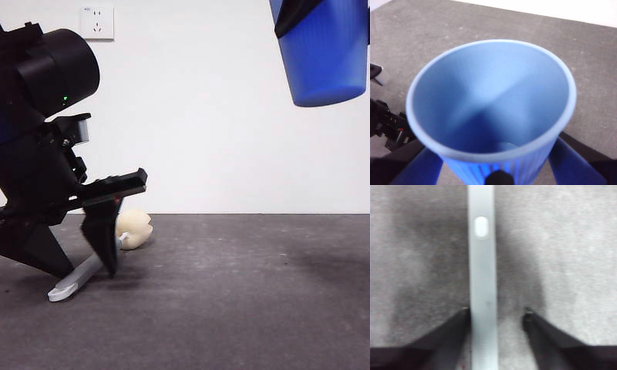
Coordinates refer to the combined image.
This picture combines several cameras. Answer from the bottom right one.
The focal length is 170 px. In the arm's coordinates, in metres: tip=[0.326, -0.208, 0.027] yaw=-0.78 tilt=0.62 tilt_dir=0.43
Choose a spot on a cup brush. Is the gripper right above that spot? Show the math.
Cup brush: pixel (481, 281)
Spot straight below the gripper: (497, 319)
Gap right in the image ≈ -0.012 m
Gap up in the image ≈ 0.026 m
Image right, in the arm's axes = (cos(yaw), sin(yaw)) = (cos(-0.78), sin(-0.78)) = (0.711, -0.703)
Image up, in the arm's axes = (-sin(yaw), cos(yaw)) = (0.703, 0.711)
Move = gap right * image right + gap up * image up = -0.012 * (0.711, -0.703) + 0.026 * (0.703, 0.711) = (0.010, 0.027) m
Target = tip + move = (0.326, -0.208) + (0.010, 0.027) = (0.336, -0.181) m
Distance to move = sqrt(0.010^2 + 0.027^2) = 0.029 m
Lined up (within 0.02 m)? 0.029 >= 0.02, so no
